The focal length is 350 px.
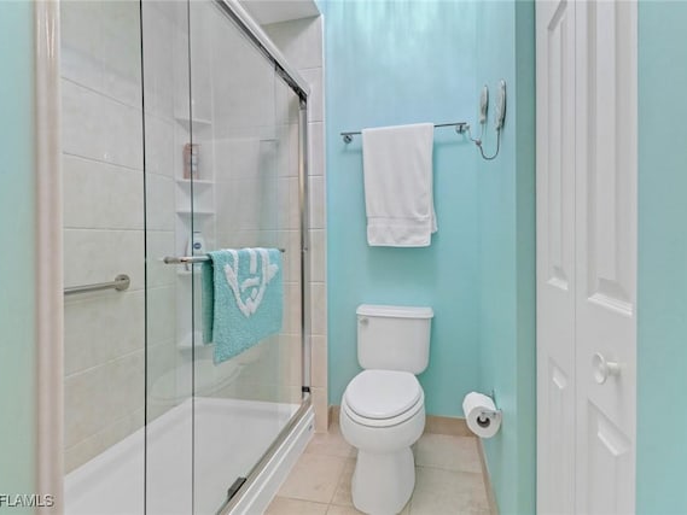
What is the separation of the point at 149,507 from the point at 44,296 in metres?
1.13

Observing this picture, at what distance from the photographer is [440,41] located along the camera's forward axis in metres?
1.85

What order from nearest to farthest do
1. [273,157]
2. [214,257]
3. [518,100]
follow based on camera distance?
[518,100] < [214,257] < [273,157]

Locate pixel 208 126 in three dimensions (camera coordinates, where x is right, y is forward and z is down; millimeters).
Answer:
(-592, 1541, -579)

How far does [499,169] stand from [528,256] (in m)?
0.37

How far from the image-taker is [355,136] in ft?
6.47

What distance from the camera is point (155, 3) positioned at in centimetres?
144

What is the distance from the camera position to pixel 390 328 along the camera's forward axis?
1781 millimetres

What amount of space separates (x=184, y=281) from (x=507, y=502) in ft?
4.42

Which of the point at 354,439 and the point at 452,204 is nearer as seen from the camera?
the point at 354,439

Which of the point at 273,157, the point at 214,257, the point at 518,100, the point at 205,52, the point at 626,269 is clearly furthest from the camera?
the point at 273,157

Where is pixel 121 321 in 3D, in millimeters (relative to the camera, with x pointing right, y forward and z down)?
(-923, 1475, 267)

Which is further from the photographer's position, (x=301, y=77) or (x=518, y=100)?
(x=301, y=77)

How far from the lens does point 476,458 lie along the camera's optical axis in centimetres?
164

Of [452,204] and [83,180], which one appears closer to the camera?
[83,180]

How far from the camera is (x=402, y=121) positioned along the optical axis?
6.28 feet

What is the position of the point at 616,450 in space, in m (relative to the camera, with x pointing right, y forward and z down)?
(0.44, 0.54, 0.31)

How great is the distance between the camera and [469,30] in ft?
5.93

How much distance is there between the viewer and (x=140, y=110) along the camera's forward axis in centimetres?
153

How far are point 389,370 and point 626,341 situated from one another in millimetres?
1317

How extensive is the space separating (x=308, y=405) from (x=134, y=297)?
104cm

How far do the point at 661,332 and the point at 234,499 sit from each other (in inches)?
55.4

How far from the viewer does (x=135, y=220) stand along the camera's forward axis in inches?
60.1
